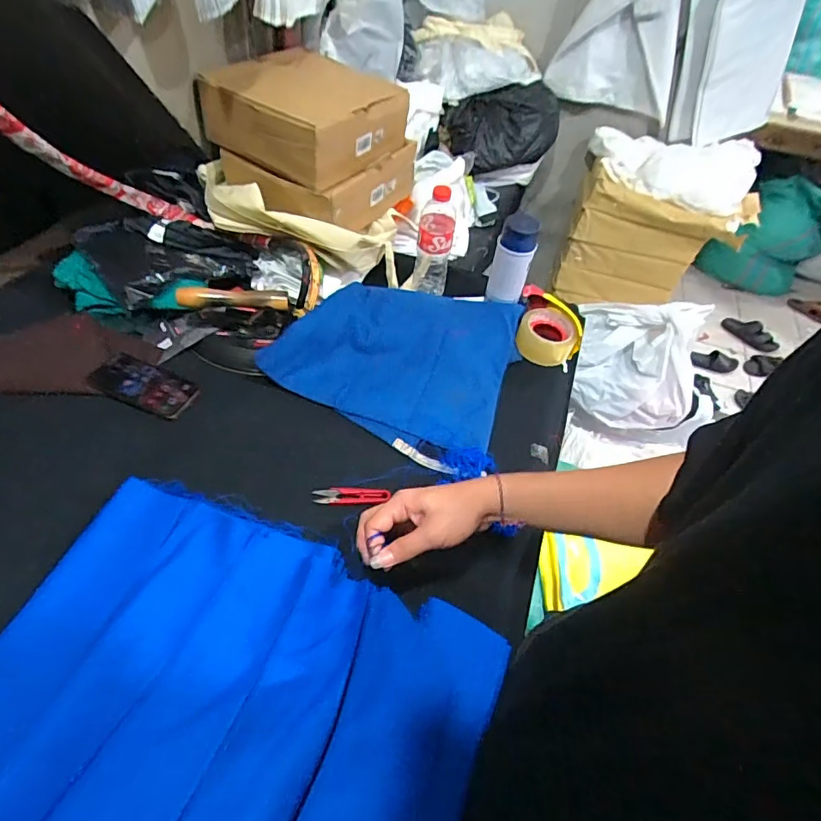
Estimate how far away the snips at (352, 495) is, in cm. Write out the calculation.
Opposite edges: (312, 496), (391, 496)
Actual span ≈ 10.6 cm
Span in pixels = 391 - 312 = 79 px
Focal length ≈ 500 px
Depth = focal length * actual span / span in pixels = 500 * 10.6 / 79 = 67.1 cm
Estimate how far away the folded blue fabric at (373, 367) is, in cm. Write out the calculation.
Opposite edges: (256, 354), (501, 385)
Actual span ≈ 41.8 cm
Span in pixels = sqrt((501 - 256)^2 + (385 - 354)^2) = 247 px
Depth = focal length * actual span / span in pixels = 500 * 41.8 / 247 = 84.6 cm
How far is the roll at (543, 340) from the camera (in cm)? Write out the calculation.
Opposite edges: (515, 338), (579, 338)
Actual span ≈ 11.6 cm
Span in pixels = 579 - 515 = 64 px
Depth = focal length * actual span / span in pixels = 500 * 11.6 / 64 = 90.6 cm
